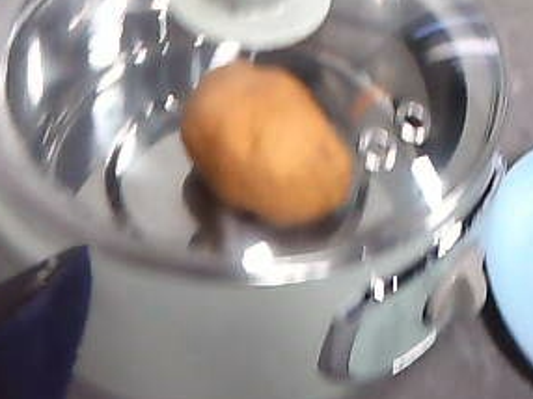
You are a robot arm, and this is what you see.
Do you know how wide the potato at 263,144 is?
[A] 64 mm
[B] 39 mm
[A]
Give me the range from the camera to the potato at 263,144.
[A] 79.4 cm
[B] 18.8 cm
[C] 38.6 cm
[C]
